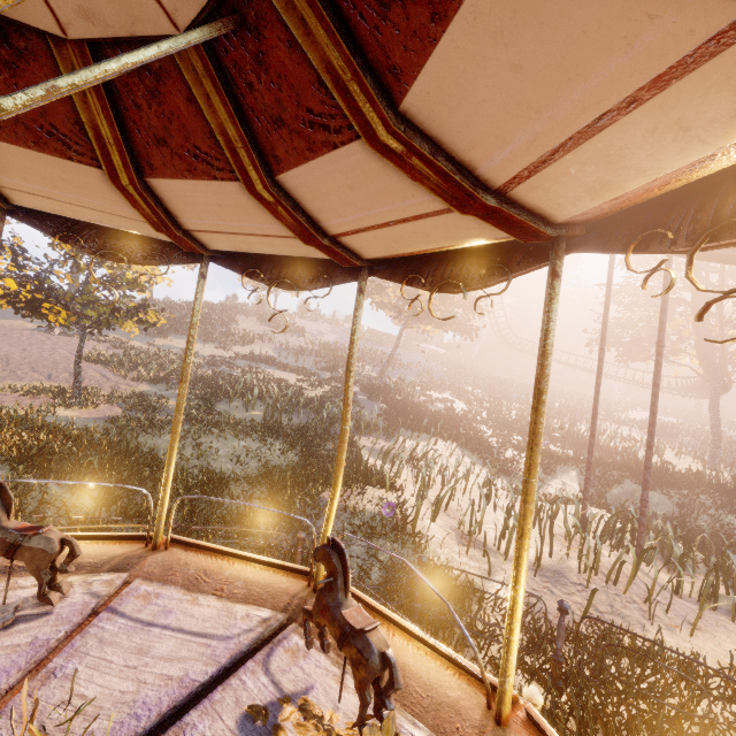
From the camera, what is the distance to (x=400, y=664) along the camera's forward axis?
116 inches

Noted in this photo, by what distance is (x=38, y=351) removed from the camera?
1973cm

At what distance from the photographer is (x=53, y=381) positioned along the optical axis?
52.7 feet

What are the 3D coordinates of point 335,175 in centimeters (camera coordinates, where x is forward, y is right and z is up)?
(227, -20, 119)

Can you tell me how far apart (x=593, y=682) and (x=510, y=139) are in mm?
6213

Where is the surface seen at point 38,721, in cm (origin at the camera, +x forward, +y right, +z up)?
(219, -196, -210)

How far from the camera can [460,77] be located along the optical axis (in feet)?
4.78

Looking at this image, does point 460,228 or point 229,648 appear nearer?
point 460,228

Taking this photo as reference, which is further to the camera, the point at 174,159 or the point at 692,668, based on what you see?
the point at 692,668

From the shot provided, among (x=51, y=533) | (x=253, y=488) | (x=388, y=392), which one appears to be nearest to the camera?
(x=51, y=533)

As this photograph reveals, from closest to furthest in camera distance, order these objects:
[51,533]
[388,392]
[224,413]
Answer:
[51,533] → [224,413] → [388,392]

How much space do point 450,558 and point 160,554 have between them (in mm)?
5862

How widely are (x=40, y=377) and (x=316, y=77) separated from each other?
2018 cm

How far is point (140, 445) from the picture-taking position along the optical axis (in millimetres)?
9742

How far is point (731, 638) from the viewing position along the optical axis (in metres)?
6.71

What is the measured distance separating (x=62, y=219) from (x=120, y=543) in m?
3.66

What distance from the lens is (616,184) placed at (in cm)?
195

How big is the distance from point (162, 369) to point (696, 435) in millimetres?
45990

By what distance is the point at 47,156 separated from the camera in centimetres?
259

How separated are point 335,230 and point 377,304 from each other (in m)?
30.2

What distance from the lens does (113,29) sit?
1.95 meters

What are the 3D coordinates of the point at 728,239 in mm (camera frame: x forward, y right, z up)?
(1896, 1857, 660)

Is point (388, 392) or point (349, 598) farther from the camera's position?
point (388, 392)
